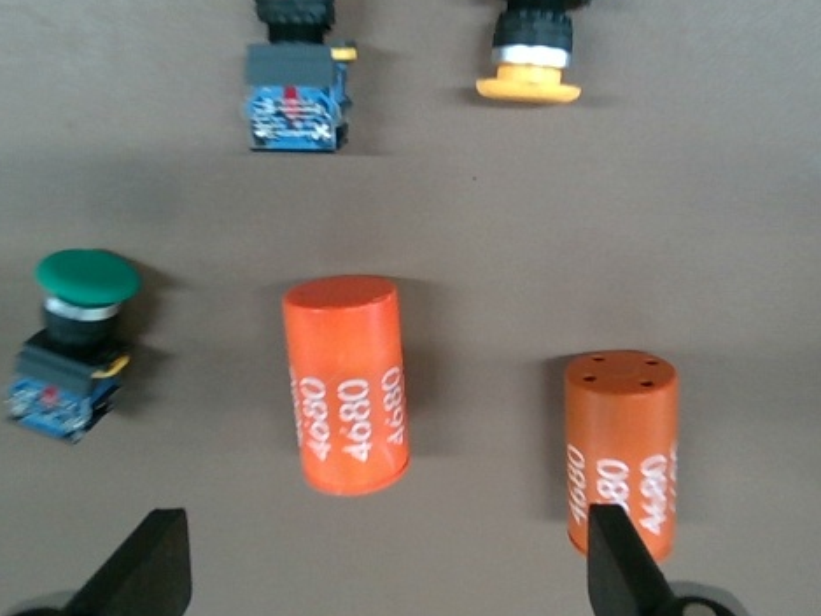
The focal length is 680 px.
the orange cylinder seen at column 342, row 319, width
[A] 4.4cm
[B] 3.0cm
A

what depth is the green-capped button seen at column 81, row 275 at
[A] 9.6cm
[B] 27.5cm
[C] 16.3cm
B

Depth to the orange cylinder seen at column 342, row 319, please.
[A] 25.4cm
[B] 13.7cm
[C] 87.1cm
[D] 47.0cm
A

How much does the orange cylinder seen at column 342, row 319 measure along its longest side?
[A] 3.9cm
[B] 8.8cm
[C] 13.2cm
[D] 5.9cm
B

